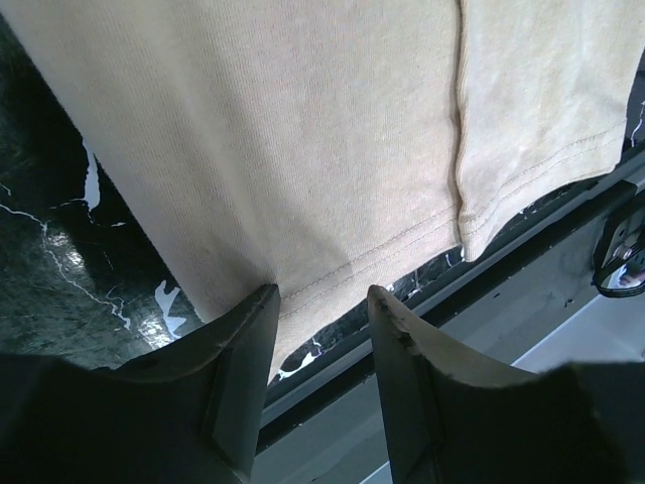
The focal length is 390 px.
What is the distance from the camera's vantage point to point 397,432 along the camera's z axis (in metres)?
0.100

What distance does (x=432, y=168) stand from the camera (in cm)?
15.9

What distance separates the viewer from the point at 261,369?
134mm

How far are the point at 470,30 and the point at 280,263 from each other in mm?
103

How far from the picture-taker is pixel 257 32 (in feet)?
0.324

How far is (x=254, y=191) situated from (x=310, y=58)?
0.041 meters

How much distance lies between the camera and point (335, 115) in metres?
0.123

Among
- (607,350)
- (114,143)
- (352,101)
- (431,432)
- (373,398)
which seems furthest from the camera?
(607,350)

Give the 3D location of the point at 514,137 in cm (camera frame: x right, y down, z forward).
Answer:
(8.6, -4.9, 17.7)

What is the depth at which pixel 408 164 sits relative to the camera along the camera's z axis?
0.151 meters

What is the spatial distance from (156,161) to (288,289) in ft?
0.227

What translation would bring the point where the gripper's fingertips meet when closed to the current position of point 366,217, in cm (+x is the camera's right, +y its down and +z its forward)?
(1.8, -3.0, 0.3)

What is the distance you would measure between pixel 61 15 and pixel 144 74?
0.059ft

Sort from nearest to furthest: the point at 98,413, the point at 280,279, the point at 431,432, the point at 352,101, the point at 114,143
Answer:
the point at 98,413, the point at 431,432, the point at 114,143, the point at 352,101, the point at 280,279

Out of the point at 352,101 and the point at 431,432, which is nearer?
the point at 431,432

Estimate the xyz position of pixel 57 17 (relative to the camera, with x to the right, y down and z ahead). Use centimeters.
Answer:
(-5.3, -4.5, 7.7)

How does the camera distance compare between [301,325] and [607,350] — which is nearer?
[301,325]

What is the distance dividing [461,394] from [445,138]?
4.73 inches

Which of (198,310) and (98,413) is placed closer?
(98,413)

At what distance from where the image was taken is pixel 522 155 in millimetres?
187

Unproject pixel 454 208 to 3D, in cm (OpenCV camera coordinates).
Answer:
(5.9, -1.7, 17.7)

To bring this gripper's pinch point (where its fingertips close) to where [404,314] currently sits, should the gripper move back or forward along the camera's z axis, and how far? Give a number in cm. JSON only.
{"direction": "back", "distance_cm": 3.6}

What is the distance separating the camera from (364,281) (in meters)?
0.169

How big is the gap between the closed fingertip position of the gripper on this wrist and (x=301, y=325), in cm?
1.9

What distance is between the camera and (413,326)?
10.3 cm

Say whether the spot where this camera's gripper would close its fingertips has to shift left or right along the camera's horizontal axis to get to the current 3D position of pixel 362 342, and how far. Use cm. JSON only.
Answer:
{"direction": "right", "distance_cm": 2.2}

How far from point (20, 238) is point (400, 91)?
11.9cm
